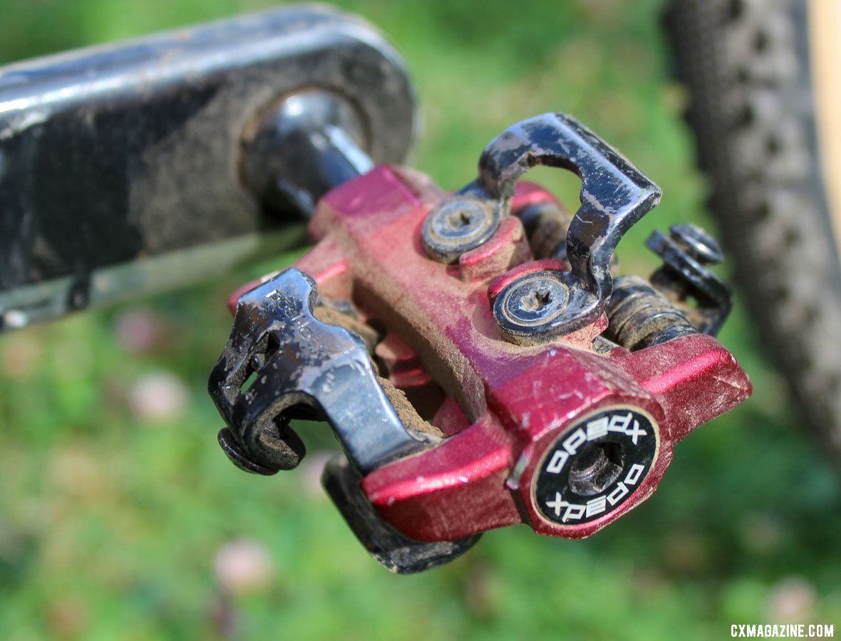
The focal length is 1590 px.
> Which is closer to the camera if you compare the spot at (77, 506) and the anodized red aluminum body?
The anodized red aluminum body.
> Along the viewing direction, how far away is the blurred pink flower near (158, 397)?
Around 43.9 centimeters.
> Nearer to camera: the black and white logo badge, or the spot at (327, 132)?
The black and white logo badge.
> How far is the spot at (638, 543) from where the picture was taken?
Around 42.1 centimeters.
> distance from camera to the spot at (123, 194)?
Around 29.3 centimeters.
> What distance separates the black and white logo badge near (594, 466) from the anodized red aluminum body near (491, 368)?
Around 2.0 centimeters.
